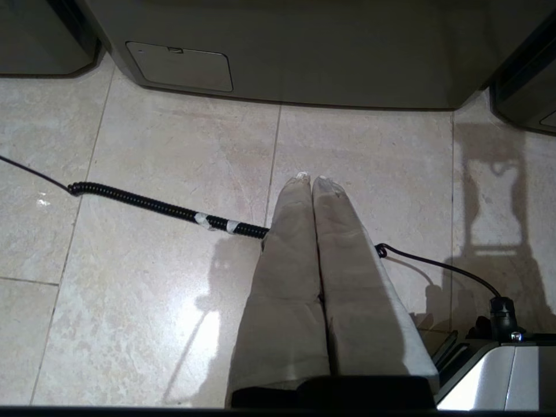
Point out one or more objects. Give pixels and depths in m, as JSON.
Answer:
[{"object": "floor", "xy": [136, 302], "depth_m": 0.633}]

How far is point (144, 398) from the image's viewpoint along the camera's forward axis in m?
0.599

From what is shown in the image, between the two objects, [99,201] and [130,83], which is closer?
[99,201]

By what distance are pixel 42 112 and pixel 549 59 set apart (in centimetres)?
85.6

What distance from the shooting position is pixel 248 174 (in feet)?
2.259

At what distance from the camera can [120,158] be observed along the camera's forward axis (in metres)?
0.690

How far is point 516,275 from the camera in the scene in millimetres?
651

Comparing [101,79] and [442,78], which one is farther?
[101,79]

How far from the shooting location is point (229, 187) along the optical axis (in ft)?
2.237

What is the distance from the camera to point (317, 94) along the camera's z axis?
0.667 m

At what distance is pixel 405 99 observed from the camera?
67.2 centimetres

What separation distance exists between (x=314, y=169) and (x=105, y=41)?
1.327 feet

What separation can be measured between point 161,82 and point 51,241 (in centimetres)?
33.7

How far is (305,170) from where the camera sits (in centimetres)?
69.3

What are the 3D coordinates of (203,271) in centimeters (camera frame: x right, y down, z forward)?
(-12.7, 10.6, 64.6)

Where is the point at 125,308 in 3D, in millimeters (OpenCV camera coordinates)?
(-254, 167, 630)

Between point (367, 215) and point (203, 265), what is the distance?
29.8 cm

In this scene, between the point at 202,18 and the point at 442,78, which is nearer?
the point at 202,18
